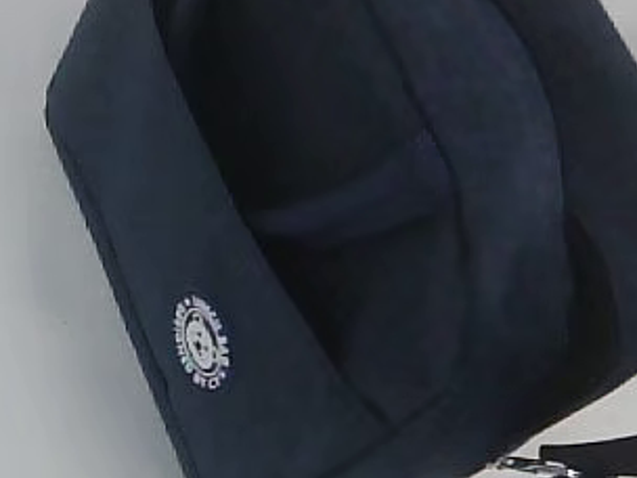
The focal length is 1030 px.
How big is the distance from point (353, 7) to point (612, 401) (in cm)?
30.4

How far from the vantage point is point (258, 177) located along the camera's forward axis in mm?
325

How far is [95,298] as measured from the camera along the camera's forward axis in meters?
0.43

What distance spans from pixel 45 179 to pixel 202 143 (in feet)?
0.45

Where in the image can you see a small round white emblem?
(210,336)

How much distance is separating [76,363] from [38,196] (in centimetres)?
7.6

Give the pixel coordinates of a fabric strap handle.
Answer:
(353, 202)

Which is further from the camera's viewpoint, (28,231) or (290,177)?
(28,231)

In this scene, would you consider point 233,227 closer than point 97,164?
Yes

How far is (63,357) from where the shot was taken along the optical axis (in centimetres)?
41.2

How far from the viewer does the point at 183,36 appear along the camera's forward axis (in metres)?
0.34

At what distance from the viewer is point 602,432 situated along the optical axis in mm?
503

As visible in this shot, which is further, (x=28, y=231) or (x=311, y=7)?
(x=28, y=231)

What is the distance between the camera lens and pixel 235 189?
0.34 meters

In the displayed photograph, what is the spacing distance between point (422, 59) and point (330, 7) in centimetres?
3.6

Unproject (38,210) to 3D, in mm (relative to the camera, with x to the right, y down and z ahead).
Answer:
(-119, -12, 435)

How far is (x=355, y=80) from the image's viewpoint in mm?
283

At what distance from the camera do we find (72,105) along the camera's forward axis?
41.4 centimetres

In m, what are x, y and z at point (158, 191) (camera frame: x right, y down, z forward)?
(-0.056, -0.017, 0.360)
